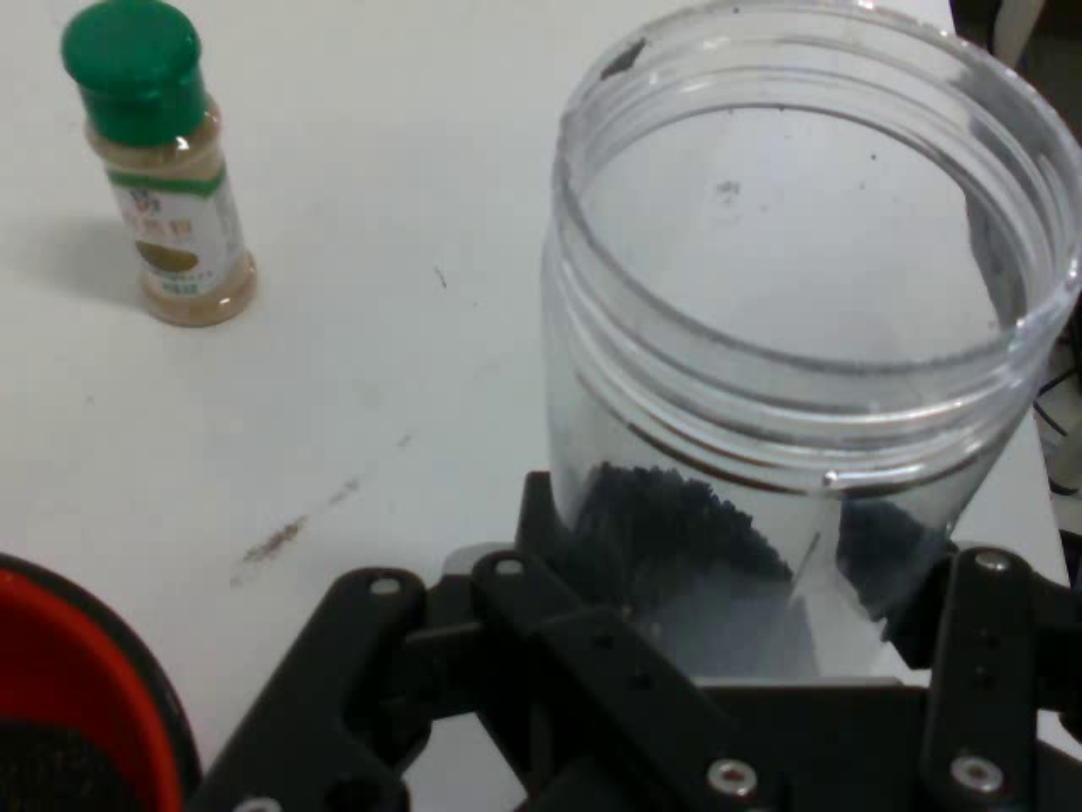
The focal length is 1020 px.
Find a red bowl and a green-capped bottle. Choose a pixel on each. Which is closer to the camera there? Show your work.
Red bowl: pixel (68, 694), depth ~ 24.3 cm
Green-capped bottle: pixel (163, 161), depth ~ 29.6 cm
Compare the depths: 24.3 < 29.6
Answer: red bowl
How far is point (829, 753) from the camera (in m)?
0.108
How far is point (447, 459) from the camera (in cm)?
32.5
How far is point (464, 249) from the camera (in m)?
0.379
